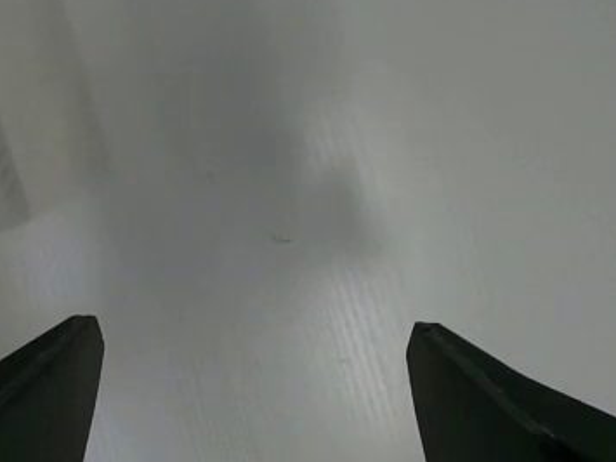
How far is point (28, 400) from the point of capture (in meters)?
0.101

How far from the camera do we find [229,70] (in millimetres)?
352

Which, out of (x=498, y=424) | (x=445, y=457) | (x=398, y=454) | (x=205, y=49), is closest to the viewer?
(x=498, y=424)

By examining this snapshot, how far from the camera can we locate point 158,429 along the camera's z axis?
1.216ft

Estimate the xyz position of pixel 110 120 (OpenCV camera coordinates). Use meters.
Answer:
(-0.104, -0.058, 0.352)

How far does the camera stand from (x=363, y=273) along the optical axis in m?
0.365

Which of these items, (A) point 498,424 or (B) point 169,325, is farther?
(B) point 169,325

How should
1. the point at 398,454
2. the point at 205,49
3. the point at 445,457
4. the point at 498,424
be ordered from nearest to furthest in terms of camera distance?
the point at 498,424 → the point at 445,457 → the point at 205,49 → the point at 398,454

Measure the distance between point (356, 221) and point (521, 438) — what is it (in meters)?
0.277

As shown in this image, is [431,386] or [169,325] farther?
[169,325]

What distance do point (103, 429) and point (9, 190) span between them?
0.461ft

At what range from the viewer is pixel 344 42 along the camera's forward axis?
13.88 inches

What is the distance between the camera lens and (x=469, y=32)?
35.4 centimetres

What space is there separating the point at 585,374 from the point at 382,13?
219mm

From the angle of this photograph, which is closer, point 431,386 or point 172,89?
point 431,386

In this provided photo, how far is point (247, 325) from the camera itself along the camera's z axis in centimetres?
36.6

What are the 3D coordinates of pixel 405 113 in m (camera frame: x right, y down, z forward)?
(0.050, -0.060, 0.357)

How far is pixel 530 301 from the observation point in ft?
1.214

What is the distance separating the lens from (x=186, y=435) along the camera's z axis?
1.219 feet

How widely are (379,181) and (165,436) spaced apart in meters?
0.182

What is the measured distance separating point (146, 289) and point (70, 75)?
119mm

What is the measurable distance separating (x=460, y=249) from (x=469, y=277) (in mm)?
16

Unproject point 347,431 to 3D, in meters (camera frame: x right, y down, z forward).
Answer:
(0.022, 0.110, 0.374)
